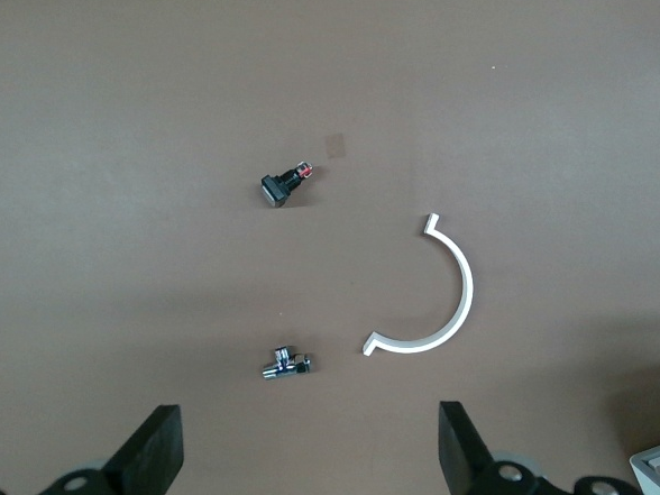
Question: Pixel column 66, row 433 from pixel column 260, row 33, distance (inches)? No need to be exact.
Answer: Approx. 23in

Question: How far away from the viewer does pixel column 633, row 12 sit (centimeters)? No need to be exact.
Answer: Approx. 51cm

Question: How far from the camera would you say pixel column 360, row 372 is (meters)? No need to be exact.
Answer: Approx. 0.56m

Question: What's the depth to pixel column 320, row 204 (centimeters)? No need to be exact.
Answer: Approx. 55cm

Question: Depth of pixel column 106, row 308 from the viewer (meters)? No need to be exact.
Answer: Approx. 0.58m

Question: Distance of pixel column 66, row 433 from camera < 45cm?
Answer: No

